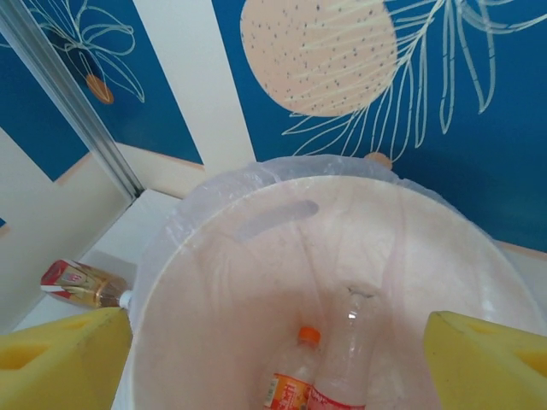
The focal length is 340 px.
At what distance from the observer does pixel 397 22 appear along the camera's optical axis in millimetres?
289

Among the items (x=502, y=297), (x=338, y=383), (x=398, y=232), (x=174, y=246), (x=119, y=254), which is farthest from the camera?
(x=119, y=254)

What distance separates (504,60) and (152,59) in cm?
42.1

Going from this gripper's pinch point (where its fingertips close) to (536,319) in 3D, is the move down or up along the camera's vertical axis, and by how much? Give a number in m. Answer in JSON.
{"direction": "down", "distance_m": 0.034}

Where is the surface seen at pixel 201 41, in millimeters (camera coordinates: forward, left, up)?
(407, 86, 200)

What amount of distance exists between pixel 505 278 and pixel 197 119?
44.6 cm

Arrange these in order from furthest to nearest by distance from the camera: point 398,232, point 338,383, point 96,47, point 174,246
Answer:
point 96,47
point 338,383
point 398,232
point 174,246

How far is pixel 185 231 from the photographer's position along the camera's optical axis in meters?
0.287

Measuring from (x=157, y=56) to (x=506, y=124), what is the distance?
42.8 cm

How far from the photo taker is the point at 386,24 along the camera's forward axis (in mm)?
294

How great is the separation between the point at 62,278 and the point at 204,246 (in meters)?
0.426

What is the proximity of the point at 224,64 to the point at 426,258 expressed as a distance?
32.1 cm

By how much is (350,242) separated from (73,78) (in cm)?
58.5

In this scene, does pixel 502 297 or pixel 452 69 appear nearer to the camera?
pixel 502 297

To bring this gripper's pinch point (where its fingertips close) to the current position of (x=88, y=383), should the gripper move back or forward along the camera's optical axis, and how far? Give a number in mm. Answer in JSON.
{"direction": "back", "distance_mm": 19}

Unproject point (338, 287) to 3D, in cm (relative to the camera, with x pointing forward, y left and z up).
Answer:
(40.8, -8.0, -10.0)

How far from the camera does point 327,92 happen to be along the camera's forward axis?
1.231 ft

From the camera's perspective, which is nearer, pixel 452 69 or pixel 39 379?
pixel 39 379

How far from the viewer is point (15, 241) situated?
2.067 ft

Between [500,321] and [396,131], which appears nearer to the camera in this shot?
[500,321]

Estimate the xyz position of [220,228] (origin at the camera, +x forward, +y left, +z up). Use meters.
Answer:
(0.300, 0.046, -0.021)

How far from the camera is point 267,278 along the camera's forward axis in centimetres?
38.3

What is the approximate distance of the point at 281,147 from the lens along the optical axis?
47.9 cm

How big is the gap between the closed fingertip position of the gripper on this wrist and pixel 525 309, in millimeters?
192

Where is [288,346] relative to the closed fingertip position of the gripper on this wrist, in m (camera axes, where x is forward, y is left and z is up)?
(0.361, -0.021, -0.158)

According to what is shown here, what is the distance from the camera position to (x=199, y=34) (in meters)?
0.401

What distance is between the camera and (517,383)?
0.060 metres
